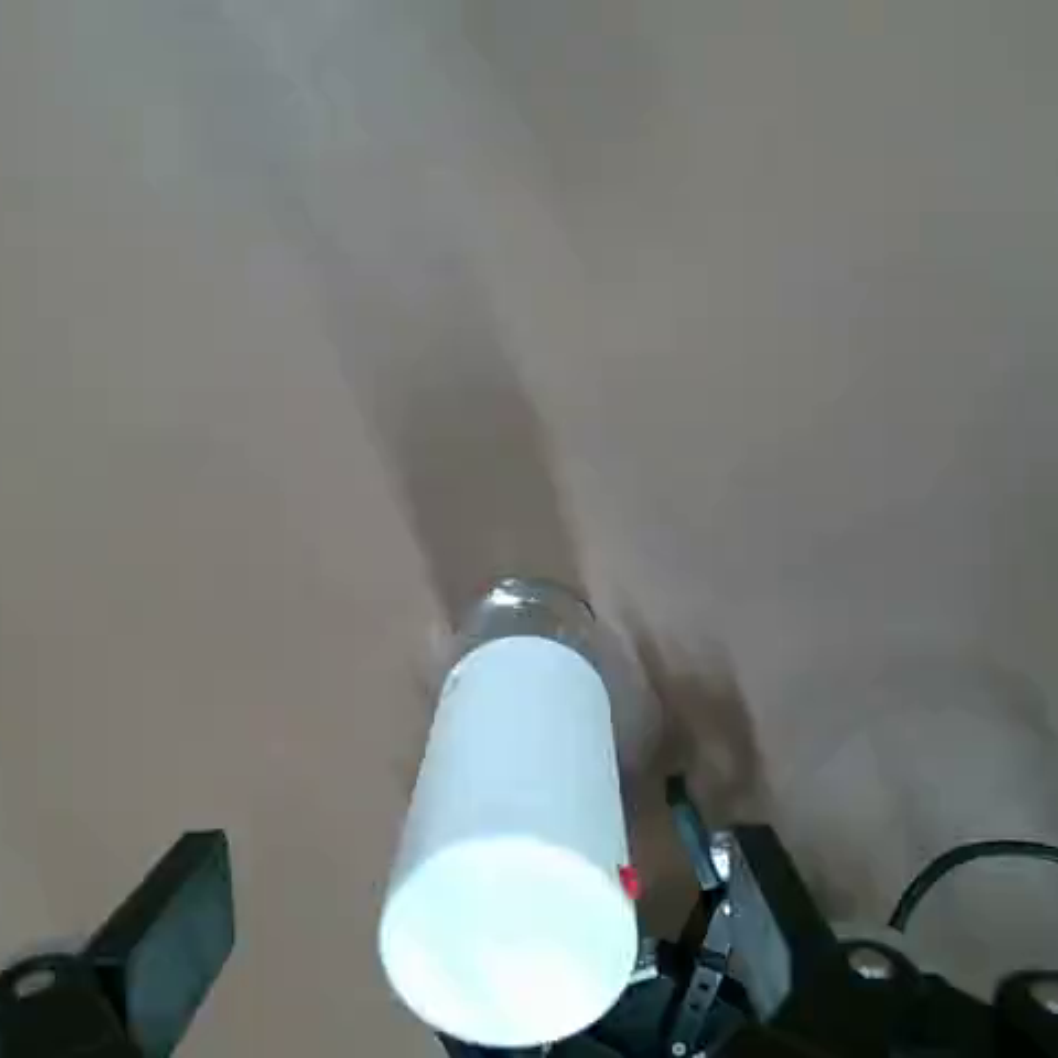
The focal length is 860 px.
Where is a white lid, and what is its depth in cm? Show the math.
Location: (510, 937)
Endpoints: (380, 941), (635, 941)
Apparent size = 635 - 380 = 255 px
Physical size: about 5.7 cm
Depth = focal length * physical size / apparent size = 860 * 5.7 / 255 = 19.2 cm
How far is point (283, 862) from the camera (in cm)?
38.6
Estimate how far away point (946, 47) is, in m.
0.294
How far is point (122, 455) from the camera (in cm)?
33.8
